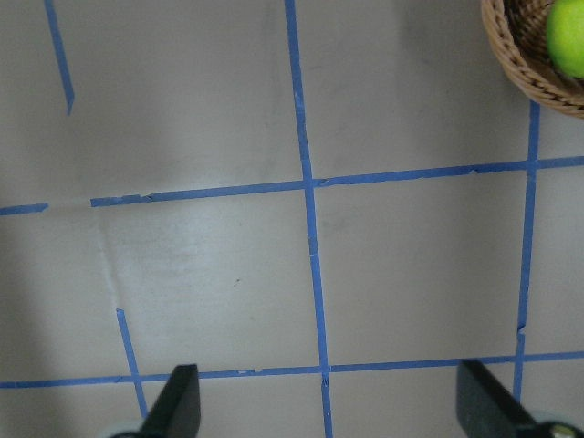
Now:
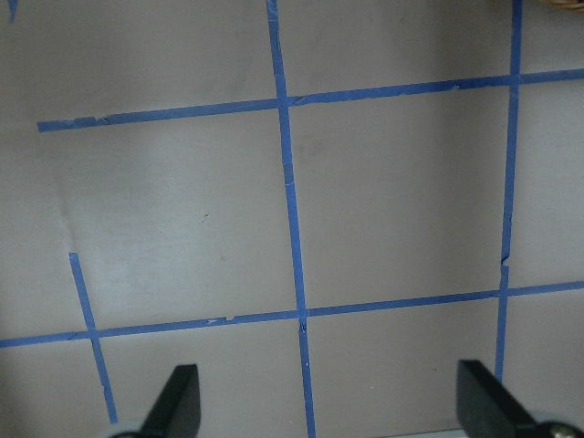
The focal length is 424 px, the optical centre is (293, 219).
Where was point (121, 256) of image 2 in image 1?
[162, 314]
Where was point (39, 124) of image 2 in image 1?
[92, 200]
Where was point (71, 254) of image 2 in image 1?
[118, 310]
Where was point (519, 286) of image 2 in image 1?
[535, 353]
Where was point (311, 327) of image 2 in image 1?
[333, 381]
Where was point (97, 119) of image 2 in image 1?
[141, 196]
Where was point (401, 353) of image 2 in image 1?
[418, 409]
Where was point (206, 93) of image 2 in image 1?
[239, 175]
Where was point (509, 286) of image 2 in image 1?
[525, 353]
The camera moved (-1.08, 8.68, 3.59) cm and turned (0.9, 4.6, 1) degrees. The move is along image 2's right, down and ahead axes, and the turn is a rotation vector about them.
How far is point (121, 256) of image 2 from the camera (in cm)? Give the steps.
In image 1: (162, 314)
Lens distortion: small
With the camera's turn undone = (162, 314) rotated by (-0.9, -4.6, -1) degrees = (125, 327)
Parallax in y = 327 - 256 = 71 px
Pixels from centre = 327 - 219 = 108 px
Depth = (focal length * move down - pixels from centre * move ahead) / parallax = (424 * 8.68 - 108 * 3.59) / 71 = (3680.32 - 387.72) / 71 = 3292.6 / 71 = 46.4 cm
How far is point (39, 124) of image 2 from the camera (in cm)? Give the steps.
In image 1: (92, 200)
Lens distortion: small
With the camera's turn undone = (92, 200) rotated by (-0.9, -4.6, -1) degrees = (48, 210)
Parallax in y = 210 - 124 = 86 px
Pixels from centre = 210 - 219 = -9 px
Depth = (focal length * move down - pixels from centre * move ahead) / parallax = (424 * 8.68 - (-9) * 3.59) / 86 = (3680.32 - (-32.31)) / 86 = 3712.63 / 86 = 43.2 cm
